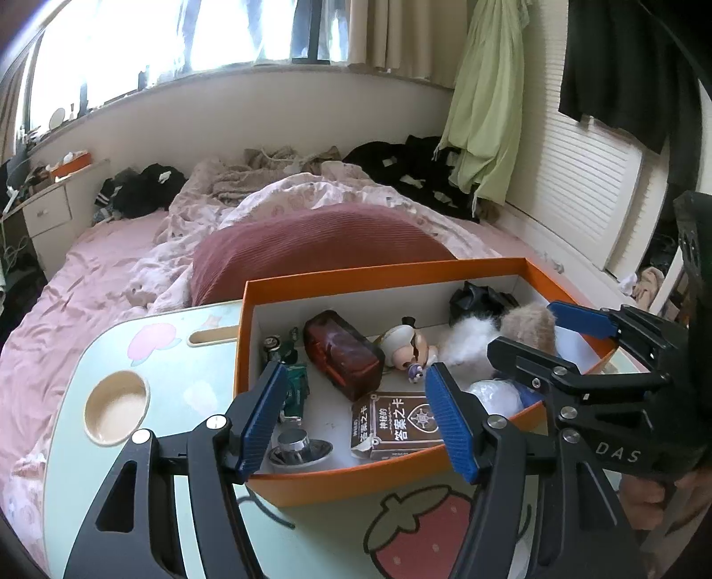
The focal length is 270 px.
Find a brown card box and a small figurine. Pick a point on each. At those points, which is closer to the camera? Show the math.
Brown card box: at (391, 425), depth ≈ 14.2 cm
Small figurine: at (404, 344), depth ≈ 18.3 cm
Compare the depths: 14.2 < 18.3
Closer: brown card box
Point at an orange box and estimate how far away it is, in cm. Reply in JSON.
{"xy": [374, 296], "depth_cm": 20.1}
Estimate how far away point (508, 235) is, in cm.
93.9
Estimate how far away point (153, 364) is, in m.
0.185
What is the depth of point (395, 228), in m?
0.325
